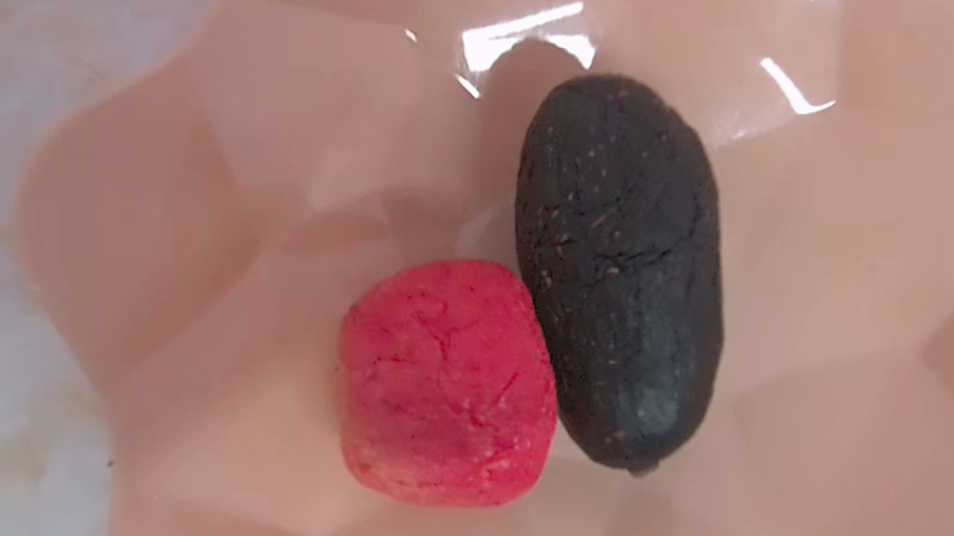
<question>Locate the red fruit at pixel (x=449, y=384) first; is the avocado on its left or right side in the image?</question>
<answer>right</answer>
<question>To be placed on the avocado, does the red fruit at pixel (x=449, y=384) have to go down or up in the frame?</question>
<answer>up</answer>
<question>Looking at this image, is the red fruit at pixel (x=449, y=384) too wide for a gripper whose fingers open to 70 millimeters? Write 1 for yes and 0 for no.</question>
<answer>0</answer>
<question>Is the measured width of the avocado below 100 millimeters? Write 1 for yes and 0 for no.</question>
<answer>1</answer>
